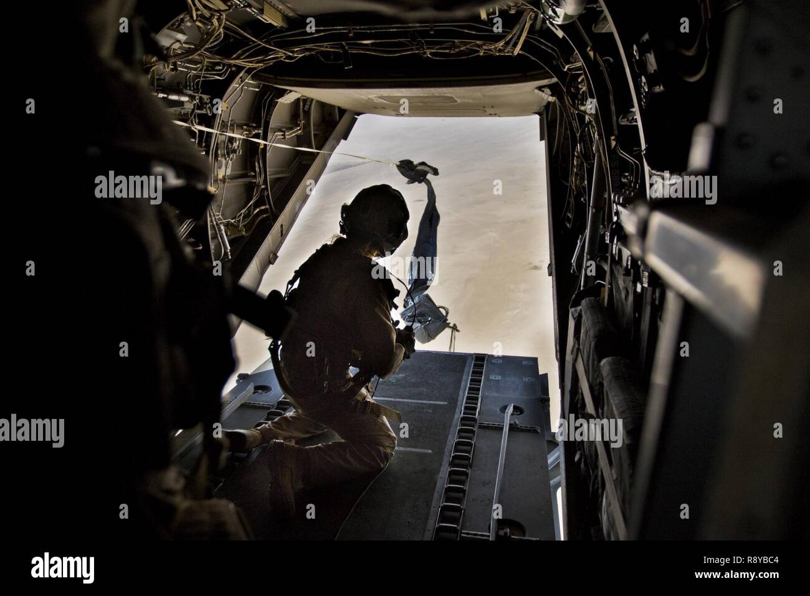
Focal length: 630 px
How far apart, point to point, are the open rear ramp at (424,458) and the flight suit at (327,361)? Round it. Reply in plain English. Somewhere around 0.8m.
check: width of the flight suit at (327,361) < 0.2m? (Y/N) N
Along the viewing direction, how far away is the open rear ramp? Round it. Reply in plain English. Estimated at 3.2m.
